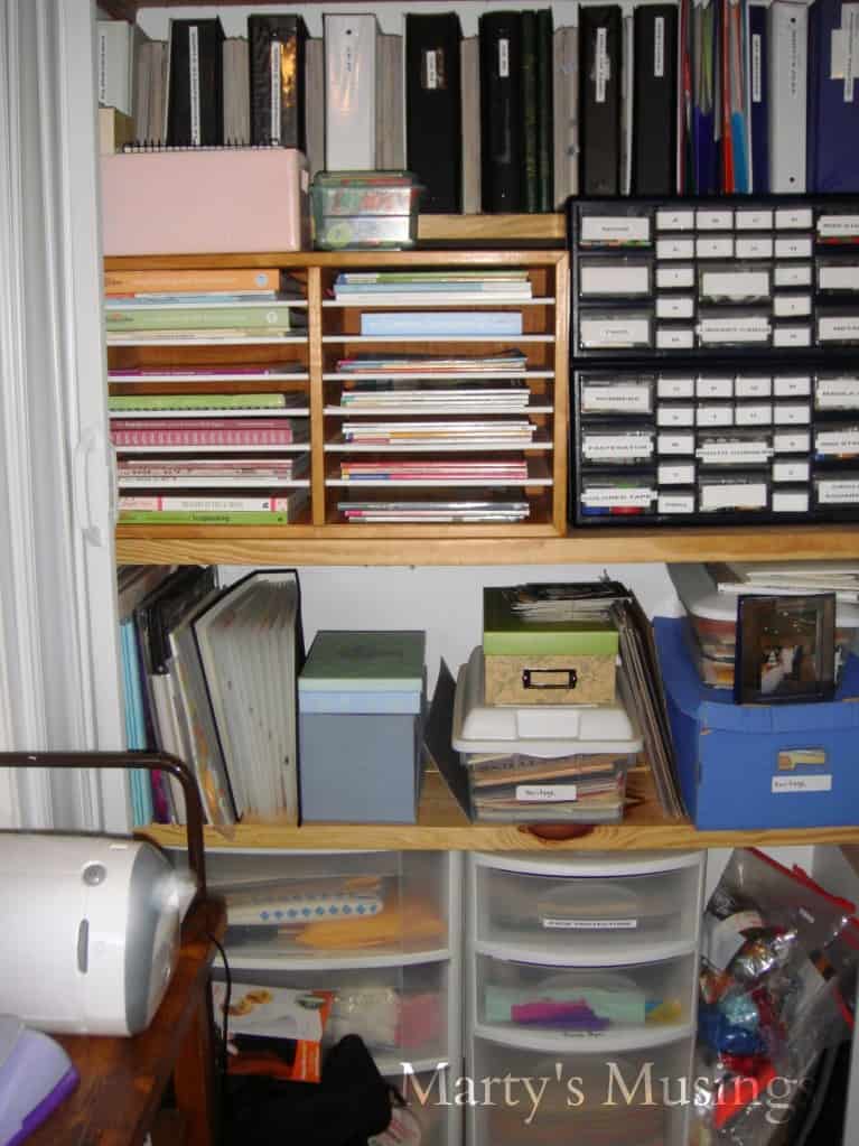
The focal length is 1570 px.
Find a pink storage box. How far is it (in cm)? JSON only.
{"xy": [206, 201], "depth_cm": 215.7}
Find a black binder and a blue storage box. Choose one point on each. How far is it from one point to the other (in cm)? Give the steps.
Black binder: at (436, 108), depth ≈ 229.5 cm
Blue storage box: at (362, 727), depth ≈ 228.8 cm
Offset across the image ≈ 91.1 cm
Depth offset = 229.5 - 228.8 = 0.7 cm
Straight-line distance = √(offset across the image² + depth offset²) = √(91.1² + 0.7²) = 91.1 cm
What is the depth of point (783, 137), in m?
2.266
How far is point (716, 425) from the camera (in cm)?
222.2
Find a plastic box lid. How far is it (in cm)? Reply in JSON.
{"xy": [540, 720], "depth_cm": 229.8}
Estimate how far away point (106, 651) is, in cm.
212.5
